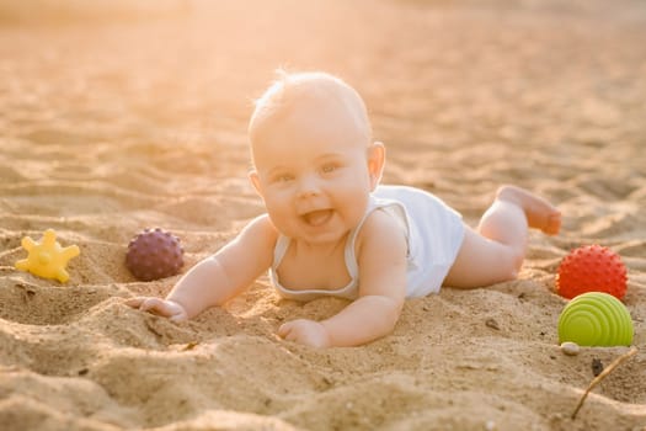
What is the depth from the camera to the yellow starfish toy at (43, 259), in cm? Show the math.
Edges: (24, 236), (77, 256)
Physical span across the line of sight ≈ 20.8 cm
Span in pixels = sqrt((77 - 24)^2 + (256 - 236)^2) = 57 px
Focal length ≈ 830 px
Distance from the camera = focal length * physical span / span in pixels = 830 * 20.8 / 57 = 302.9 cm
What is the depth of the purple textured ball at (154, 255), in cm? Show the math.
Edges: (125, 254), (183, 254)
Physical span across the line of sight ≈ 23.6 cm
Span in pixels = 183 - 125 = 58 px
Distance from the camera = focal length * physical span / span in pixels = 830 * 23.6 / 58 = 337.7 cm
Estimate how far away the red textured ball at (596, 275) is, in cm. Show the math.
Edges: (556, 272), (627, 272)
Physical span across the line of sight ≈ 28.4 cm
Span in pixels = 627 - 556 = 71 px
Distance from the camera = focal length * physical span / span in pixels = 830 * 28.4 / 71 = 332.0 cm
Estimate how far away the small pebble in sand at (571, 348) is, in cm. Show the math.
Edges: (559, 347), (580, 350)
Physical span across the line of sight ≈ 6.6 cm
Span in pixels = sqrt((580 - 559)^2 + (350 - 347)^2) = 21 px
Distance from the camera = focal length * physical span / span in pixels = 830 * 6.6 / 21 = 260.9 cm
